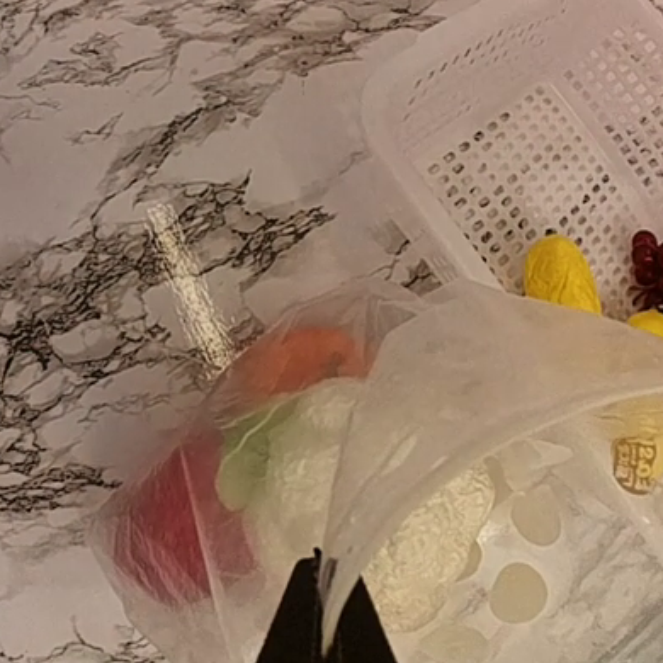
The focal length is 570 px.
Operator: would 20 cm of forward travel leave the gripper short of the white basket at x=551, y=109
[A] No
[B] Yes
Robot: [B] Yes
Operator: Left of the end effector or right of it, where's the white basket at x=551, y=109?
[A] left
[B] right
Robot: [B] right
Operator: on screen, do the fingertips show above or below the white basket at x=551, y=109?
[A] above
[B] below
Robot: [B] below
